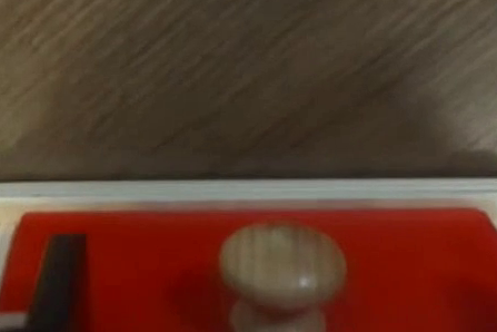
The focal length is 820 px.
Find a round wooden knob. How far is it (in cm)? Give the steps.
Position in the image: (280, 259)
Endpoints: (231, 290), (340, 290)
Apparent span = 340 - 231 = 109 px
True span ≈ 2.1 cm
Distance = focal length × true span / apparent span = 820 × 2.1 / 109 = 15.8 cm
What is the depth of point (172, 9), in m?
0.19
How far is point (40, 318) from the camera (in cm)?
12.8
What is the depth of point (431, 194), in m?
0.20
